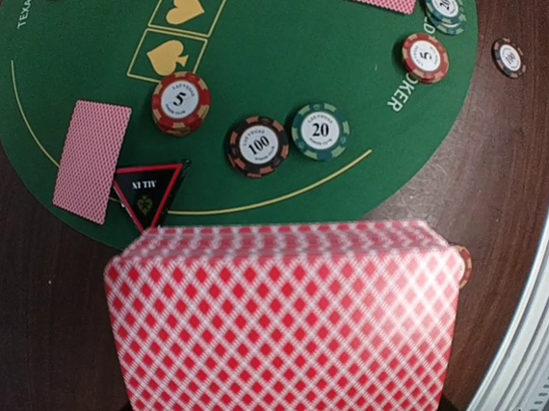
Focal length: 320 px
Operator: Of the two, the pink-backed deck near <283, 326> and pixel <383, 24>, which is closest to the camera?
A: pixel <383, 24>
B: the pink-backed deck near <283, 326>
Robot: B
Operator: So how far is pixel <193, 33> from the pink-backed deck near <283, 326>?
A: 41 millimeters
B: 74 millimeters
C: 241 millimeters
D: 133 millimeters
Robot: C
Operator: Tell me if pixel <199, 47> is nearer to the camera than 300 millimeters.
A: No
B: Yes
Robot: B
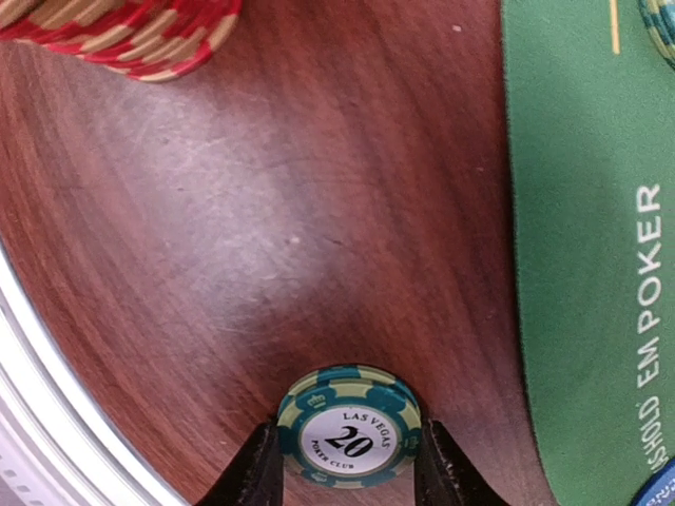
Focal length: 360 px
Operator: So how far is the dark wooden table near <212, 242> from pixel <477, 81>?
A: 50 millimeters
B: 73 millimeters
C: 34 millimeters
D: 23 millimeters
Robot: B
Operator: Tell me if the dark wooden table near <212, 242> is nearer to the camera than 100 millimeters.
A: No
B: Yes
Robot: B
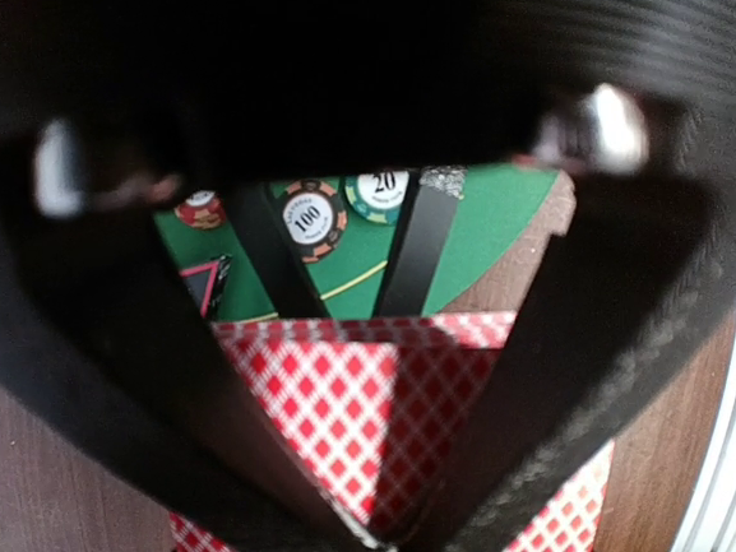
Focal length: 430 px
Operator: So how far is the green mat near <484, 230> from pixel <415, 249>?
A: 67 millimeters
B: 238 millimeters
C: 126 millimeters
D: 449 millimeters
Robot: C
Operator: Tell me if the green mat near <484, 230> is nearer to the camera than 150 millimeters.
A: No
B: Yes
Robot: A
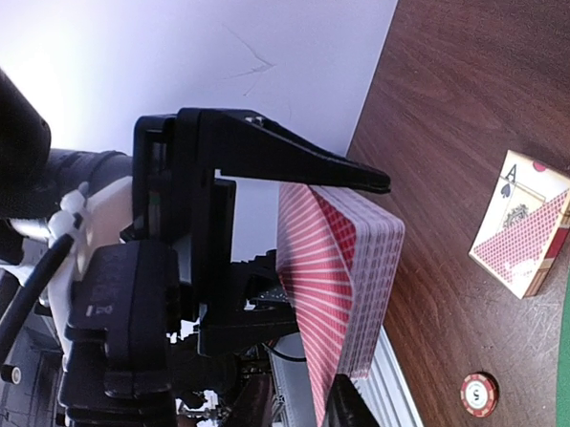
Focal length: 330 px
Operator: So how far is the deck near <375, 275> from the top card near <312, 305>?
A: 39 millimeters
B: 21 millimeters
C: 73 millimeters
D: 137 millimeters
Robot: A
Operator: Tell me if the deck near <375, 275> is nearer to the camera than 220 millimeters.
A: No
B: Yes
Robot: B
